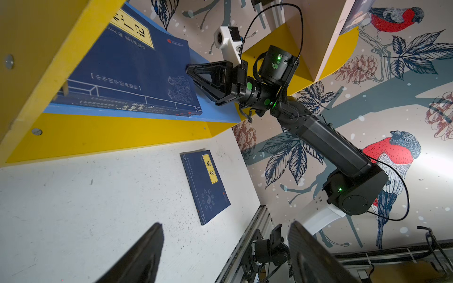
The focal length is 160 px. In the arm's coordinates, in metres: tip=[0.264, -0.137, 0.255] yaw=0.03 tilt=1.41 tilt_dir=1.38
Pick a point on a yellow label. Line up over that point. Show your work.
Yellow label: pixel (208, 163)
Where the gripper would land: (57, 279)
Offset right in the picture ~ 0.221 m
Offset up in the picture ~ 0.302 m
Picture right, in the arm's axes = (cos(yaw), sin(yaw)) = (cos(0.03), sin(0.03)) = (1.000, 0.030)
Picture up, in the arm's axes = (-sin(yaw), cos(yaw)) = (-0.030, 1.000)
Move = offset right * picture right + offset up * picture up = 0.221 * (1.000, 0.030) + 0.302 * (-0.030, 1.000) = (0.212, 0.309) m
Target = tip + move = (0.264, -0.137) + (0.212, 0.309) = (0.476, 0.172) m
Distance to move = sqrt(0.212**2 + 0.309**2) = 0.375 m
Lined up to begin with (within 0.02 m)? 0.375 >= 0.02, so no
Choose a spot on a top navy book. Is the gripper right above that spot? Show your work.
Top navy book: pixel (129, 75)
Where the gripper would land: (57, 279)
Offset right in the picture ~ -0.086 m, after correcting for the viewing angle (in raw pixels, the point is right of the landing spot)
Offset up in the picture ~ 0.142 m
Picture right, in the arm's axes = (cos(yaw), sin(yaw)) = (cos(0.03), sin(0.03)) = (1.000, 0.030)
Picture up, in the arm's axes = (-sin(yaw), cos(yaw)) = (-0.030, 1.000)
Move = offset right * picture right + offset up * picture up = -0.086 * (1.000, 0.030) + 0.142 * (-0.030, 1.000) = (-0.090, 0.139) m
Target = tip + move = (0.264, -0.137) + (-0.090, 0.139) = (0.174, 0.002) m
Distance to move = sqrt((-0.090)**2 + 0.139**2) = 0.166 m
Lined up (within 0.02 m)? 0.166 >= 0.02, so no
